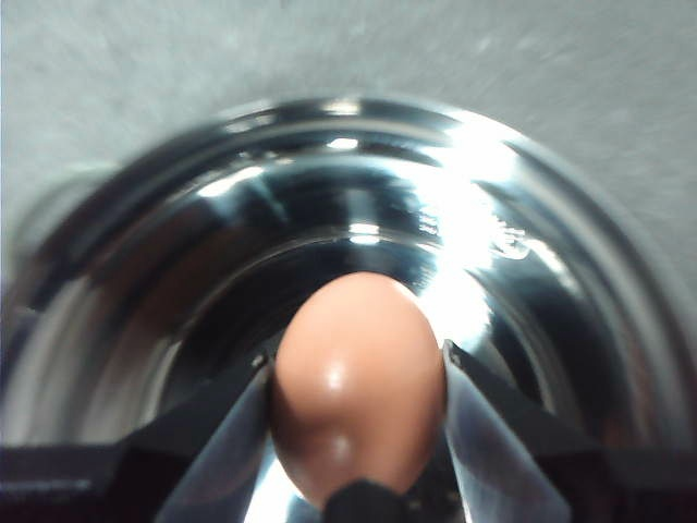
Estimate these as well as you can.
### Please report the distance between the lens and pixel (285, 251).
[a] 14.0 centimeters [b] 24.5 centimeters
[b]

### Please report the distance between the lens and pixel (571, 482).
[a] 13.9 centimeters [b] 6.8 centimeters [c] 28.6 centimeters
[b]

### Please report the distance between the lens and pixel (198, 380).
[a] 37.1 centimeters [b] 55.5 centimeters [c] 83.2 centimeters [d] 24.7 centimeters
[d]

### Please report the distance between the lens and pixel (590, 64).
[a] 11.3 centimeters [b] 20.4 centimeters [c] 36.9 centimeters
[c]

### Please report the distance between the lens and pixel (276, 242).
[a] 24.0 centimeters [b] 12.3 centimeters
[a]

### Please report the distance between the lens and pixel (183, 55).
[a] 150.9 centimeters [b] 42.3 centimeters [c] 79.9 centimeters [d] 285.1 centimeters
[b]

### distance pixel (198, 380) and pixel (571, 482)
[a] 38.9 centimeters [b] 21.2 centimeters
[b]

### what is distance of pixel (210, 296) to the camera
[a] 37.2 centimeters [b] 24.5 centimeters [c] 16.1 centimeters [d] 56.6 centimeters
[b]

